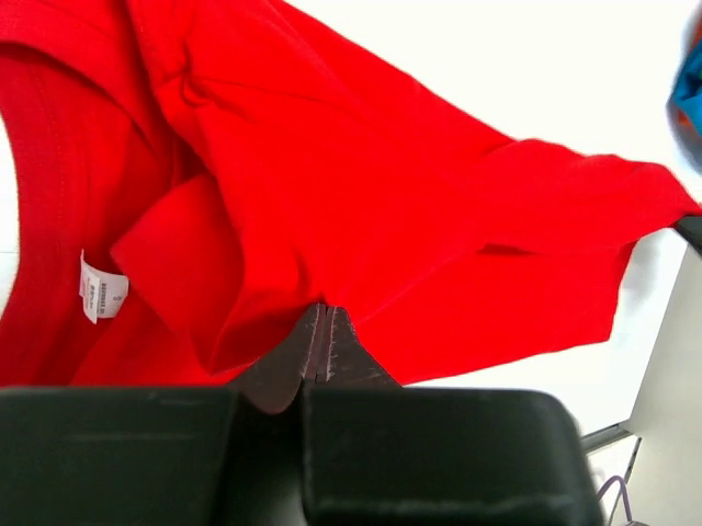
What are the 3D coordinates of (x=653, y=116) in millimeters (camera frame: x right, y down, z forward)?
(356, -173, 489)

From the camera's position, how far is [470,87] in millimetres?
311

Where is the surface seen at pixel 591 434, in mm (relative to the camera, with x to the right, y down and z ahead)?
(373, 251, 639)

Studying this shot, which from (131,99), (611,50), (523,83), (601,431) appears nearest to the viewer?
(131,99)

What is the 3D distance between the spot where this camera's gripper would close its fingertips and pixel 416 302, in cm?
19.4

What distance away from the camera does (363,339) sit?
315 millimetres

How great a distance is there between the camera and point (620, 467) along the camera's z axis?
733 millimetres

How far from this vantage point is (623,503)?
2.436ft

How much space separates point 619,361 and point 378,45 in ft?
1.93

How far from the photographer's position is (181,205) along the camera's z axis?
20.1 cm

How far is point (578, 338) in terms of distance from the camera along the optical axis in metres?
0.49

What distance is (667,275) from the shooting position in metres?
0.64

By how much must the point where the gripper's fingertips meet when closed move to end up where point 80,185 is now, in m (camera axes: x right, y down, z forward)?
(-0.110, -0.053, 0.039)

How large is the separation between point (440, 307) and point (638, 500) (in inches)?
27.33

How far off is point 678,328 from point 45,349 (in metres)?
0.83

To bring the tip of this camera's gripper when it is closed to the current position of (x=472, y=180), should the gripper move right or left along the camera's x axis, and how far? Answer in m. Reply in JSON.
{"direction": "right", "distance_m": 0.098}

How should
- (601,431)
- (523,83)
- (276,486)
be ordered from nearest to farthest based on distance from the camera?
(276,486) → (523,83) → (601,431)

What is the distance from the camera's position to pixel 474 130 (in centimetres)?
31.2

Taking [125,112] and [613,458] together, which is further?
[613,458]

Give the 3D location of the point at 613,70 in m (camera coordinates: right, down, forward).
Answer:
(0.265, -0.192, 0.417)

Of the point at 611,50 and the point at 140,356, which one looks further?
the point at 611,50

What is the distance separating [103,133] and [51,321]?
8.9cm

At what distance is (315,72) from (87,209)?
0.13m

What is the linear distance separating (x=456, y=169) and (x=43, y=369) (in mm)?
269

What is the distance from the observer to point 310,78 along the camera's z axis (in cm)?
21.4

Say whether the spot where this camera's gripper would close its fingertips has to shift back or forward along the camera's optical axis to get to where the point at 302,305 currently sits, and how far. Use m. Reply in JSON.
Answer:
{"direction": "forward", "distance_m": 0.026}
